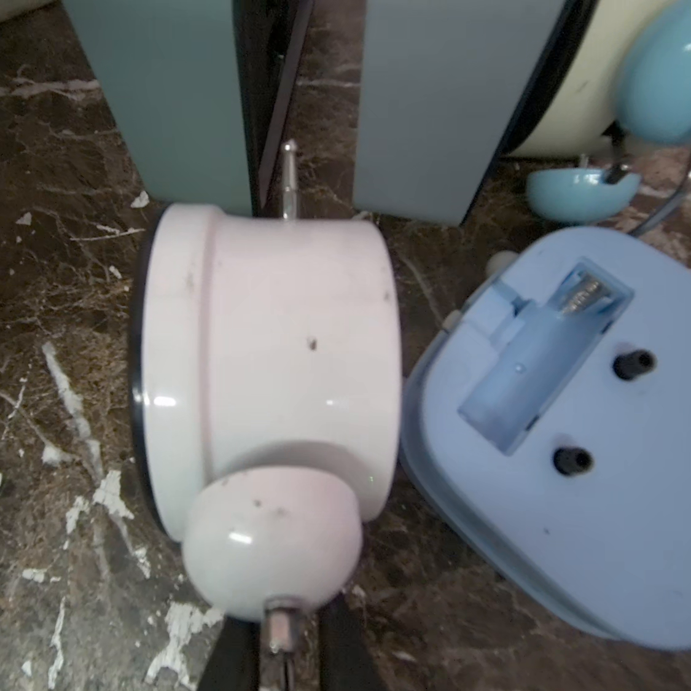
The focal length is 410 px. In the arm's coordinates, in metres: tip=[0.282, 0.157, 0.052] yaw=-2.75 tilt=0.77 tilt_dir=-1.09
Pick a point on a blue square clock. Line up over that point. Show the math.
Blue square clock: pixel (624, 448)
Going straight down, the gripper lands at: (288, 606)
Offset right in the picture ≈ 0.084 m
Offset up in the picture ≈ 0.036 m
Picture right, in the arm's axes = (cos(yaw), sin(yaw)) = (cos(-2.75), sin(-2.75)) = (-0.924, -0.382)
Picture up, in the arm's axes = (-sin(yaw), cos(yaw)) = (0.382, -0.924)
Move = offset right × picture right + offset up × picture up = 0.084 × (-0.924, -0.382) + 0.036 × (0.382, -0.924) = (-0.064, -0.065) m
Target = tip + move = (0.282, 0.157) + (-0.064, -0.065) = (0.218, 0.092) m
Length of the move = √((-0.064)² + (-0.065)²) = 0.091 m
Already lined up (within 0.02 m)? 0.091 ≥ 0.02, so no
